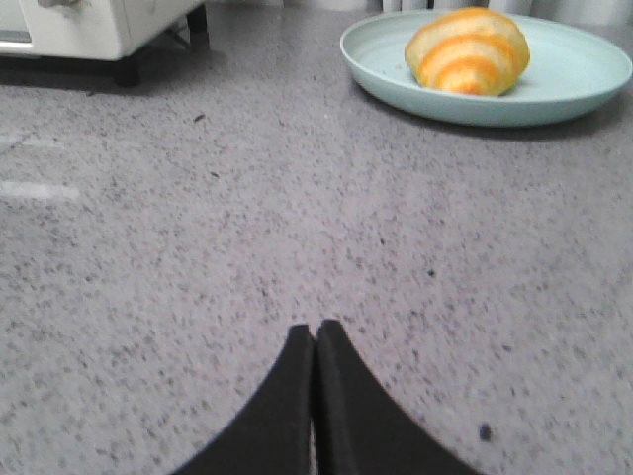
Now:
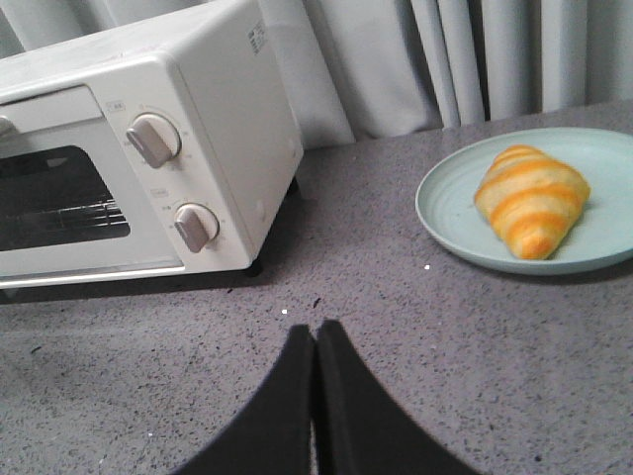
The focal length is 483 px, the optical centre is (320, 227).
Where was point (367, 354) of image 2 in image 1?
[249, 167]
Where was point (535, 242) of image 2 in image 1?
[465, 87]
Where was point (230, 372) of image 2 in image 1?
[65, 163]
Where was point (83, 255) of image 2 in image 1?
out of view
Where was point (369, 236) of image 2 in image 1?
[279, 76]
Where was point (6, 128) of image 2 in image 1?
out of view
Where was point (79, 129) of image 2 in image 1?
out of view
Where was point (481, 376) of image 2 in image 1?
[379, 198]
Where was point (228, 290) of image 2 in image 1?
[89, 93]
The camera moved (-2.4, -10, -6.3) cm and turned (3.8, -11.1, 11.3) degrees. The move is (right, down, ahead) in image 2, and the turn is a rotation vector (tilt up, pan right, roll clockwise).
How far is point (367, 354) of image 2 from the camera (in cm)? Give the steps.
Same point in image 1: (249, 167)
Lens distortion: small
Without the rotation = (249, 167) rotated by (-3.8, 11.1, -11.3) degrees = (336, 205)
Shift in y = 205 − 354 = -149 px
Pixels from centre = 205 − 227 = -22 px
Depth = (focal length × move down − pixels from centre × move ahead) / shift = (483 × (-10) − (-22) × (-6.3)) / (-149) = (-4830 − 138.6) / (-149) = -4968.6 / (-149) = 33.3 cm
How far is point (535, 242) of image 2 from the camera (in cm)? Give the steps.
Same point in image 1: (465, 87)
Lens distortion: small
Without the rotation = (465, 87) rotated by (-3.8, 11.1, -11.3) degrees = (540, 75)
Shift in y = 75 − 242 = -167 px
Pixels from centre = 75 − 227 = -152 px
Depth = (focal length × move down − pixels from centre × move ahead) / shift = (483 × (-10) − (-152) × (-6.3)) / (-167) = (-4830 − 957.6) / (-167) = -5787.6 / (-167) = 34.7 cm
